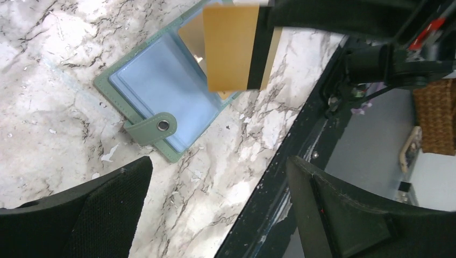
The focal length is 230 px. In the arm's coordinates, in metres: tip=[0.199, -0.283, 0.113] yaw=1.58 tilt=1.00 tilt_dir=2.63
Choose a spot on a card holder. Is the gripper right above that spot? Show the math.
Card holder: pixel (151, 104)
Where the gripper would land: (161, 146)
Gap right in the image ≈ -0.011 m
Gap up in the image ≈ 0.040 m
Image right, in the arm's axes = (cos(yaw), sin(yaw)) = (cos(1.58), sin(1.58)) = (-0.009, 1.000)
Image up, in the arm's axes = (-sin(yaw), cos(yaw)) = (-1.000, -0.009)
Move = gap right × image right + gap up × image up = -0.011 × (-0.009, 1.000) + 0.040 × (-1.000, -0.009) = (-0.040, -0.011) m
Goal = tip + move = (0.199, -0.283) + (-0.040, -0.011) = (0.159, -0.294) m
Distance to move = √((-0.040)² + (-0.011)²) = 0.041 m
Lined up (within 0.02 m)? 0.041 ≥ 0.02, so no
